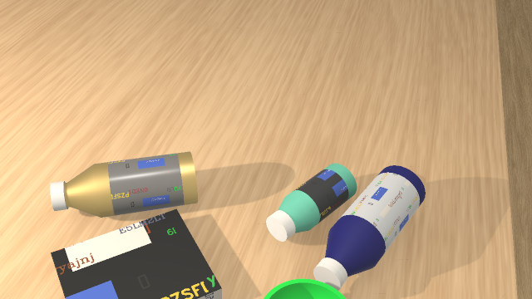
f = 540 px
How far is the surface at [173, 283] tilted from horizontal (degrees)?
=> 0
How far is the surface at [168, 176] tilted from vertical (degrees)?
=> 53
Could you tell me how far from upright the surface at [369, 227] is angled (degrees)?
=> 74
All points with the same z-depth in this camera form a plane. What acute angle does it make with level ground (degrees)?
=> 49
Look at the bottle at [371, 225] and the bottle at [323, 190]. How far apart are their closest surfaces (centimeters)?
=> 1.1
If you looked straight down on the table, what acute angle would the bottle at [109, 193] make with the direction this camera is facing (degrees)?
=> 72
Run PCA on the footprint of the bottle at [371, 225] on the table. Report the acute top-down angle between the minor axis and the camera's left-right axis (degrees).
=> 34
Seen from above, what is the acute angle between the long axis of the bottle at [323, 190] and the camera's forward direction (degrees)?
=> 42
